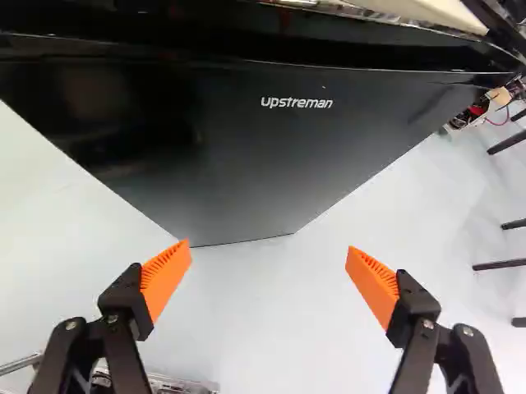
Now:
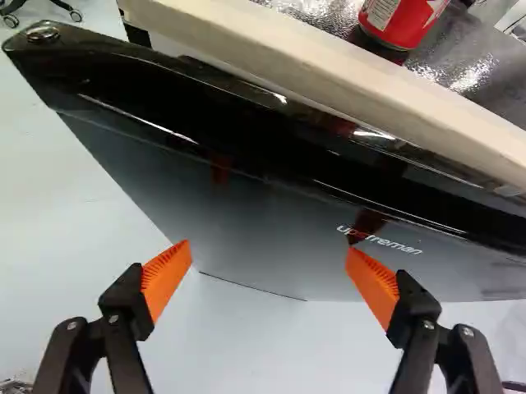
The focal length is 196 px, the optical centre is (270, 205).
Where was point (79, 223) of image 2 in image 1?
[57, 214]
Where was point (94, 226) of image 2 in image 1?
[74, 214]
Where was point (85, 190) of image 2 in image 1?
[52, 182]
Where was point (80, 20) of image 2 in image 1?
out of view
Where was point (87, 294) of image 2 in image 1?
[87, 274]
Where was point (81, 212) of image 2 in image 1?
[56, 203]
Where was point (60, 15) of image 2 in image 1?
out of view
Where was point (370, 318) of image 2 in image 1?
[351, 237]
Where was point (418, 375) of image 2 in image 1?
on the gripper
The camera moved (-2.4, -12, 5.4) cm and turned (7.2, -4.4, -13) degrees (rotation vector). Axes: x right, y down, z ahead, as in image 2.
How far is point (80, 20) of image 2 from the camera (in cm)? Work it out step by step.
Match in image 1: out of view, so can't triangulate
Depth by eye ≈ 129.9 cm
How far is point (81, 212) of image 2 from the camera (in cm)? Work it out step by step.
Match in image 1: (56, 203)
Lens distortion: too large to triangulate
Depth by eye ≈ 78.4 cm
